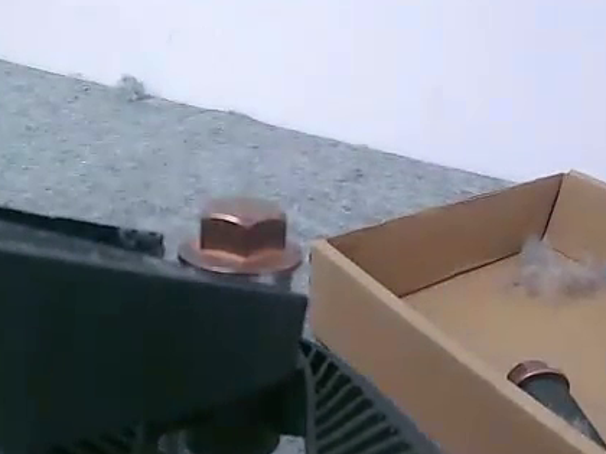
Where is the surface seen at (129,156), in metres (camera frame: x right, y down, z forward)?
(-0.123, -0.050, 0.454)

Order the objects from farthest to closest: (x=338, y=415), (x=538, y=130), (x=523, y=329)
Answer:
1. (x=538, y=130)
2. (x=523, y=329)
3. (x=338, y=415)

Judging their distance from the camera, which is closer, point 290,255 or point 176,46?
point 290,255

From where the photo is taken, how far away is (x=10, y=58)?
636mm

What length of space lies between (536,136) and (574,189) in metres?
0.117

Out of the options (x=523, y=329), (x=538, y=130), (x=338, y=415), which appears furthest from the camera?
(x=538, y=130)

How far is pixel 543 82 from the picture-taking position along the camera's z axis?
0.435 meters

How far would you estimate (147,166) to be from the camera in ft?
1.450

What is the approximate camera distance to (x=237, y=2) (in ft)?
1.648

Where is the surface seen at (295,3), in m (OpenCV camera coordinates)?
(-0.006, -0.166, 0.483)

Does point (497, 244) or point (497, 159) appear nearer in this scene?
point (497, 244)

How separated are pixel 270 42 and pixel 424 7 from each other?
12.3cm

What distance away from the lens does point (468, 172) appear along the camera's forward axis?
480mm

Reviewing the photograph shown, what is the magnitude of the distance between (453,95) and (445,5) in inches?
2.43

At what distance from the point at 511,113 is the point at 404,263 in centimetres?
19.3

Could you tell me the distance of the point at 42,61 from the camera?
2.029 feet

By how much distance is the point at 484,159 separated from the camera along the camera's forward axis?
0.475 m

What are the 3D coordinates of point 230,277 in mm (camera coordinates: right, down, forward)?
(-12, 8, 109)

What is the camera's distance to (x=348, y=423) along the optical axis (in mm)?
99

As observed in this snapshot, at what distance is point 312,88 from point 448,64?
106mm

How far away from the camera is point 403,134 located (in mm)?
492

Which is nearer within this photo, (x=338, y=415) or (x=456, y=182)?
(x=338, y=415)

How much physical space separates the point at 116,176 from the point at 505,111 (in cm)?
26.6
